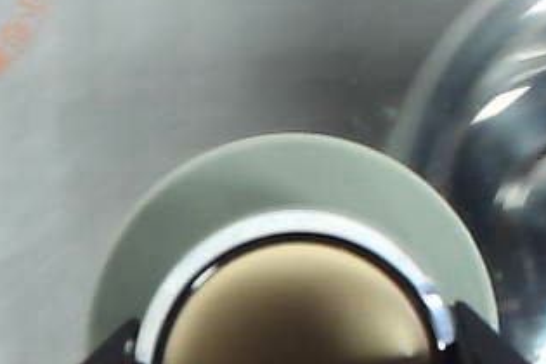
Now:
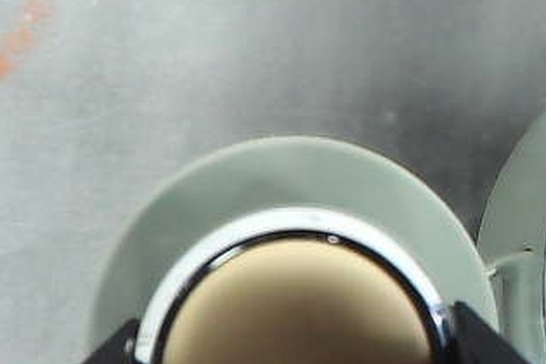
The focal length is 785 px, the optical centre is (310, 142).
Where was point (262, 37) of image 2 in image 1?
[138, 59]
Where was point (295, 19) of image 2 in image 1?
[169, 38]
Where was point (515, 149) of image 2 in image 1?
[395, 139]
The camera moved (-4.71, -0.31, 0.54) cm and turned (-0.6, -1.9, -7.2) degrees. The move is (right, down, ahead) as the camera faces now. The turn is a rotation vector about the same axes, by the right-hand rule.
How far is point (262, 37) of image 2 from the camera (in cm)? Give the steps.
Match in image 1: (138, 59)
Lens distortion: small
With the camera's turn undone = (138, 59) rotated by (0.6, 1.9, 7.2) degrees = (177, 32)
Parallax in x = 177 - 262 = -85 px
Pixels from centre = 177 - 310 = -133 px
Depth = (focal length * move right - pixels from centre * move ahead) / parallax = (785 * (-4.71) - (-133) * 0.54) / (-85) = (-3697.35 - (-71.82)) / (-85) = -3625.53 / (-85) = 42.7 cm
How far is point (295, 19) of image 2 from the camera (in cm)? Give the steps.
Match in image 1: (169, 38)
Lens distortion: small
With the camera's turn undone = (169, 38) rotated by (0.6, 1.9, 7.2) degrees = (210, 15)
Parallax in x = 210 - 295 = -85 px
Pixels from centre = 210 - 310 = -100 px
Depth = (focal length * move right - pixels from centre * move ahead) / parallax = (785 * (-4.71) - (-100) * 0.54) / (-85) = (-3697.35 - (-54)) / (-85) = -3643.35 / (-85) = 42.9 cm
